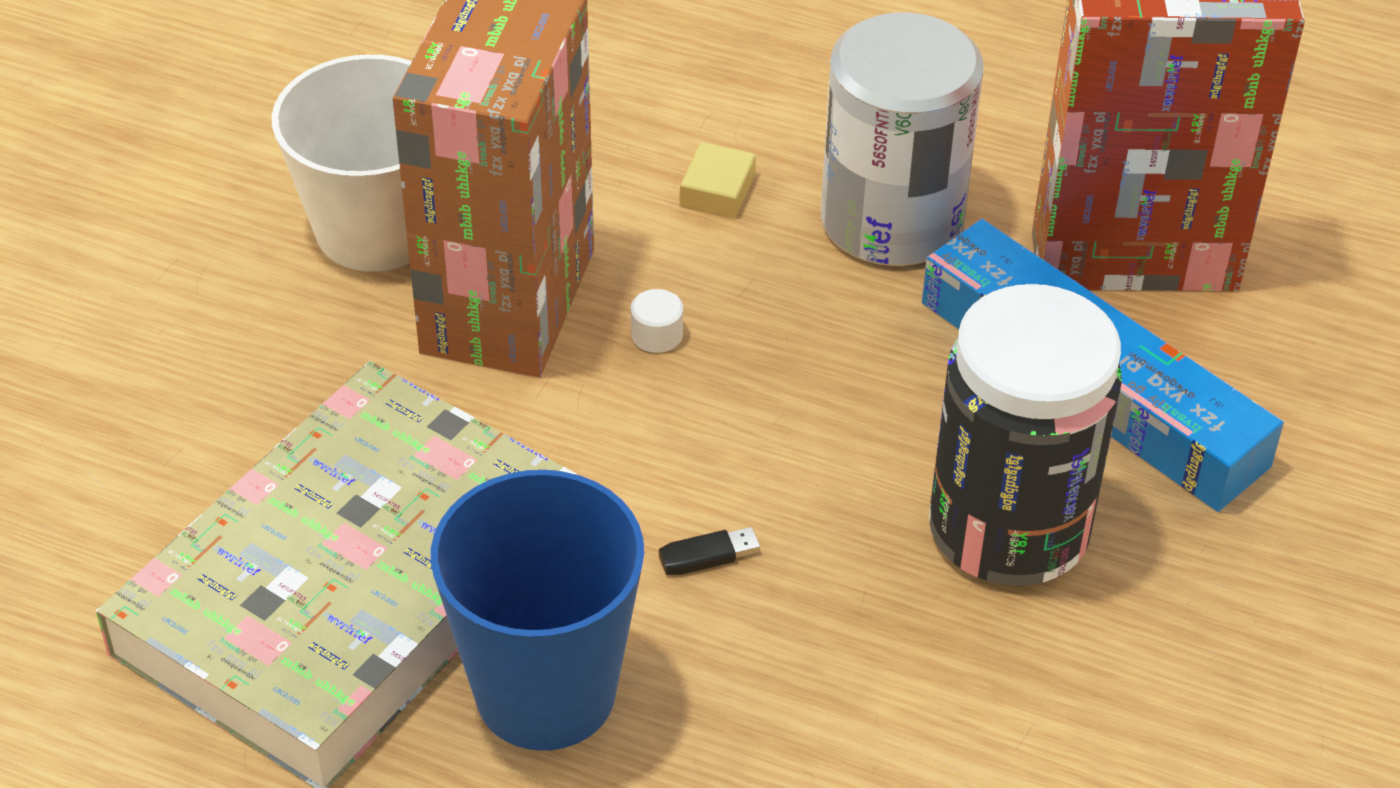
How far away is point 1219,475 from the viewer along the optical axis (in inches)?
44.39

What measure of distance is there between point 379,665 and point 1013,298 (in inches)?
12.25

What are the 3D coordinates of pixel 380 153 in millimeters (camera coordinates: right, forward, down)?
(-164, 1270, -124)

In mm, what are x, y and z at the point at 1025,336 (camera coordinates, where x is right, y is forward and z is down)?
(137, 1042, -24)

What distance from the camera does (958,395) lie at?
1.05m

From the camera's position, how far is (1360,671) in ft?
3.55

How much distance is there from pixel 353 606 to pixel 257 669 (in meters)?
0.05

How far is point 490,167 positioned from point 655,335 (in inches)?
5.55

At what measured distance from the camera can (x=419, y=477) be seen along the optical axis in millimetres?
1110

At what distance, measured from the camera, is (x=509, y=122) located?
1.08 m

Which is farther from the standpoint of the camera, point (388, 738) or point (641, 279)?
point (641, 279)

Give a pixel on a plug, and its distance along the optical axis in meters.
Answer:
[707, 551], 1.114 meters

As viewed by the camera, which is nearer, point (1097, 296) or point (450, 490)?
point (450, 490)

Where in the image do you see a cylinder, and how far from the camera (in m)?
[656,320], 1.194 m

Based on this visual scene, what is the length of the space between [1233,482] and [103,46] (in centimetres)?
65.9

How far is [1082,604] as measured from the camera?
3.630ft

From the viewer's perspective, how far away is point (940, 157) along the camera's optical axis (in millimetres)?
1197

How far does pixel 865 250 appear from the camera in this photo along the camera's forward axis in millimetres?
1242

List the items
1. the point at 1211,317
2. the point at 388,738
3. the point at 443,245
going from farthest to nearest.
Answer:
1. the point at 1211,317
2. the point at 443,245
3. the point at 388,738
